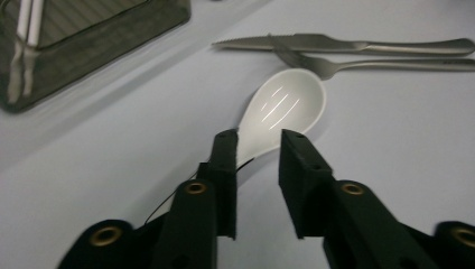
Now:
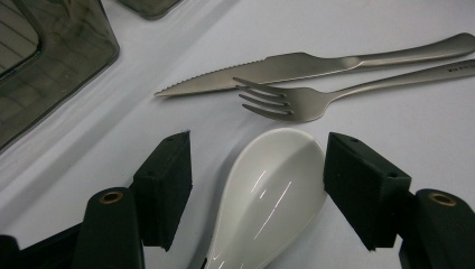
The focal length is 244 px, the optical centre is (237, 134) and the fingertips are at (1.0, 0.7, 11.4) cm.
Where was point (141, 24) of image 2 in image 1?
[207, 2]
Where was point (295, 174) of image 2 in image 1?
[302, 96]
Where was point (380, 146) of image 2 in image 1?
[371, 104]
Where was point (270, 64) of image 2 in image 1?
[297, 39]
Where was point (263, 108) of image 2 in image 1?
[287, 63]
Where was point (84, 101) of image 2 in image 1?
[163, 43]
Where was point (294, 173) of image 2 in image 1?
[301, 95]
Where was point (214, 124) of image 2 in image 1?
[251, 70]
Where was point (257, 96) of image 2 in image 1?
[284, 56]
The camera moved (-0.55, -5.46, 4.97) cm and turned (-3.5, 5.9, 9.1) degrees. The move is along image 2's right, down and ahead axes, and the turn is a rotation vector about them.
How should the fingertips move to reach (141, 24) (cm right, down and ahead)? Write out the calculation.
Same point in image 1: (207, 2)
Lens distortion: small
Corrected for the turn = (207, 2) rotated by (3.5, -5.9, -9.1) degrees = (156, -12)
Shift in y = -12 − 24 = -36 px
Pixels from centre = -12 − 134 = -146 px
Depth = (focal length × move down − pixels from centre × move ahead) / shift = (244 × (-5.46) − (-146) × 4.97) / (-36) = (-1332.24 − (-725.62)) / (-36) = -606.62 / (-36) = 16.9 cm
Right of the camera ≈ -6.7 cm
Down from the camera ≈ -7.7 cm
Offset = (right, down, depth) − fingertips = (-6.7, -7.7, 16.9) − (1.0, 0.7, 11.4) = (-7.7, -8.4, 5.5) cm
If I closed now, would that point be between the fingertips? no
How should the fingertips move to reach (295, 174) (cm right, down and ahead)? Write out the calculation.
Same point in image 1: (302, 96)
Lens distortion: small
Corrected for the turn = (302, 96) rotated by (3.5, -5.9, -9.1) degrees = (269, 74)
Shift in y = 74 − 174 = -100 px
Pixels from centre = 74 − 134 = -60 px
Depth = (focal length × move down − pixels from centre × move ahead) / shift = (244 × (-5.46) − (-60) × 4.97) / (-100) = (-1332.24 − (-298.2)) / (-100) = -1034.04 / (-100) = 10.3 cm
Right of the camera = (x − centre x) × depth / focal length = (295 − 237) × 10.3 / 244 = 2.4 cm
Down from the camera = (y − centre y) × depth / focal length = (174 − 134) × 10.3 / 244 = 1.7 cm
Offset = (right, down, depth) − fingertips = (2.4, 1.7, 10.3) − (1.0, 0.7, 11.4) = (1.4, 1.0, -1.1) cm
If I closed now, would that point be between the fingertips? yes
